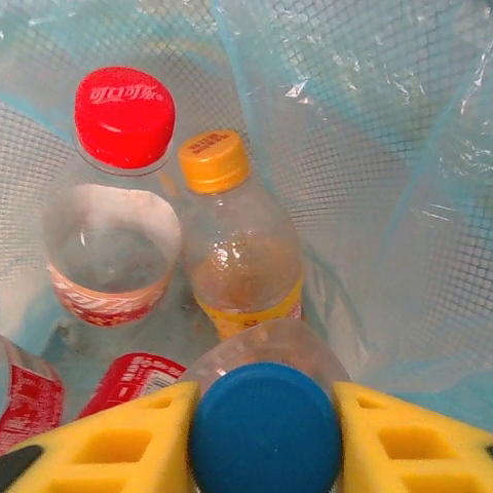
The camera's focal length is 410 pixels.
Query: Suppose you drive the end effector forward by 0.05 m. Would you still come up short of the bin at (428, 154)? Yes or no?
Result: Yes.
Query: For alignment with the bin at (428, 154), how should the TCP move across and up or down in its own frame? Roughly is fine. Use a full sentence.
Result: Before approaching the bin at (428, 154), the arm must first move 0.05 m right and 0.04 m up.
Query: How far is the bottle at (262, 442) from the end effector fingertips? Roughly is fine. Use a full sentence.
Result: The Euclidean distance from the gripper fingertips to the bottle at (262, 442) is 0.02 m.
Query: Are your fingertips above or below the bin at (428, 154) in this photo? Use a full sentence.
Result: In the photo, the fingertips are below the bin at (428, 154).
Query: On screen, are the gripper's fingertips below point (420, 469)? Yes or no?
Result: No.
